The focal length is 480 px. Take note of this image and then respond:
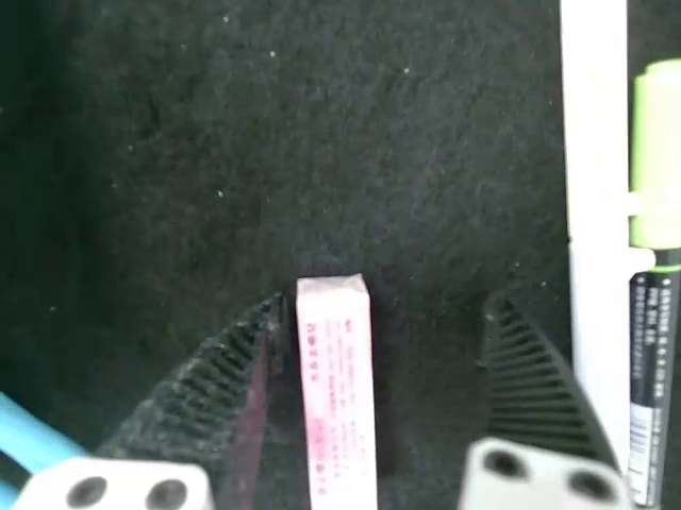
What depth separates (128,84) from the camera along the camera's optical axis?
0.364 ft

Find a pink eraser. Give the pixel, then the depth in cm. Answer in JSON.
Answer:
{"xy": [335, 393], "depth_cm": 11.5}

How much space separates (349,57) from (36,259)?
9.0 centimetres

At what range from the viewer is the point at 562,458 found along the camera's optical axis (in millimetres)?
77

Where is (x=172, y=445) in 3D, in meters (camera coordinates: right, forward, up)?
(-0.028, 0.083, -0.033)

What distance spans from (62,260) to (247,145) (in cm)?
5.4

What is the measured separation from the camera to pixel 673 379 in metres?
0.13

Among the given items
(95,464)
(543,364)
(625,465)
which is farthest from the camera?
(625,465)

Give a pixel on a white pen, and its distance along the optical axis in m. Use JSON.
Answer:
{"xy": [594, 137], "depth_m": 0.110}

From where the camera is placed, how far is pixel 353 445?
11.9cm

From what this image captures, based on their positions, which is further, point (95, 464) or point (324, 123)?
point (324, 123)

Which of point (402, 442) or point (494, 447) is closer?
point (494, 447)

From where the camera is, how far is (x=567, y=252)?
11.9 cm

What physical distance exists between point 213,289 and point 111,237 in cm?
2.7

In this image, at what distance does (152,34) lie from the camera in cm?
10.9

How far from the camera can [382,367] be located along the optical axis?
0.409 feet

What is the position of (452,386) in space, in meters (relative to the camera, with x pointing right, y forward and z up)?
(0.031, 0.126, -0.035)

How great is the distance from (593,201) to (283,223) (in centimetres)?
7.3

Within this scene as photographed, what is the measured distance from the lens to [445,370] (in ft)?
0.41
